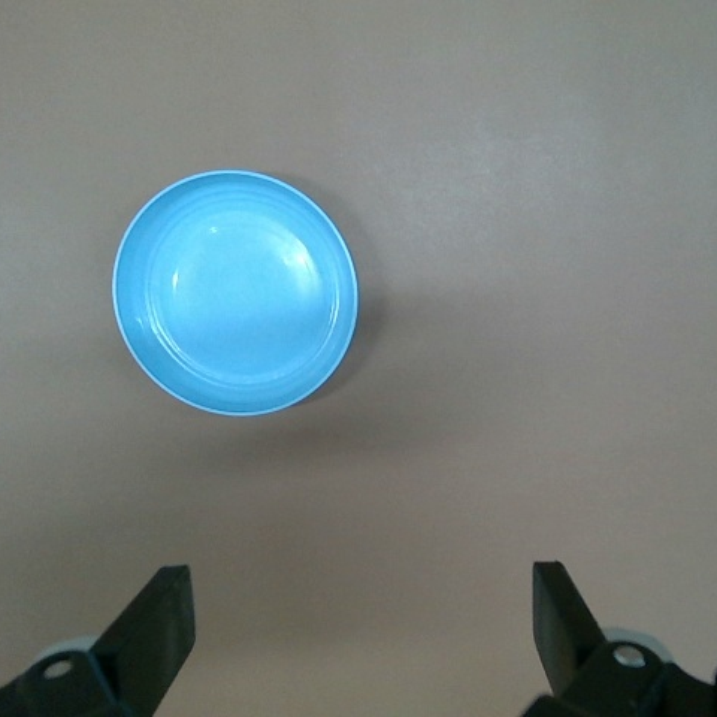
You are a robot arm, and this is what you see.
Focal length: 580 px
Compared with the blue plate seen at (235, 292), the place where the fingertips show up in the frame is lower.
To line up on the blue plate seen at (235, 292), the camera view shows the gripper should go up.
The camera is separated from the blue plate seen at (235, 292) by 48 centimetres.
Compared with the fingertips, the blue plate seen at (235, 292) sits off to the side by 13 centimetres left.
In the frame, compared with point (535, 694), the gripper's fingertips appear higher.
